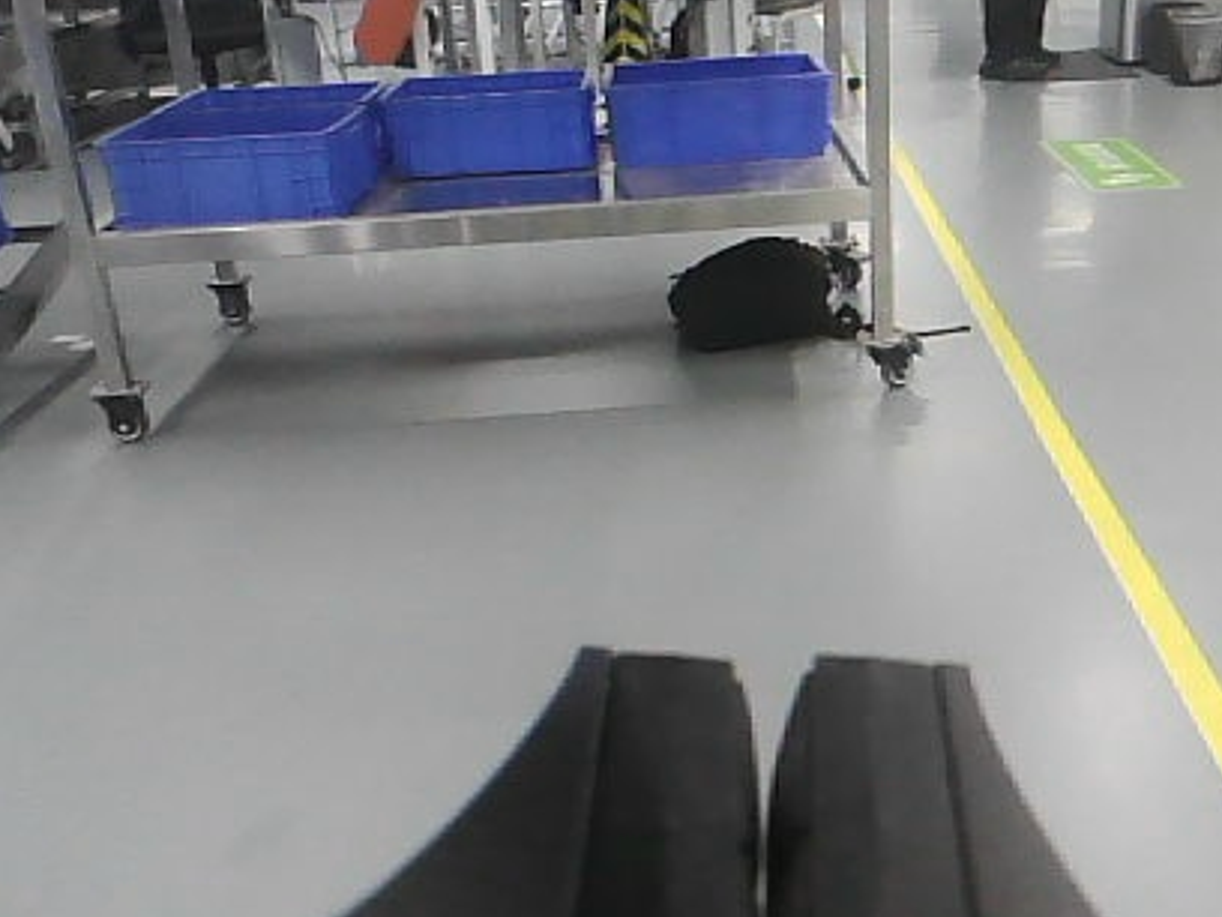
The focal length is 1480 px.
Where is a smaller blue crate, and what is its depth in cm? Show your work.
Position in the image: (265, 154)
Edges: (110, 164), (382, 146)
Apparent size = sqrt((382 - 110)**2 + (164 - 146)**2) = 273 px
Physical size ~ 48.1 cm
Distance = focal length * physical size / apparent size = 1480 * 48.1 / 273 = 260.8 cm
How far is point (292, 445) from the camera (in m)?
2.62
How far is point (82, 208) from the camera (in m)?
2.55
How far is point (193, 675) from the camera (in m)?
1.92
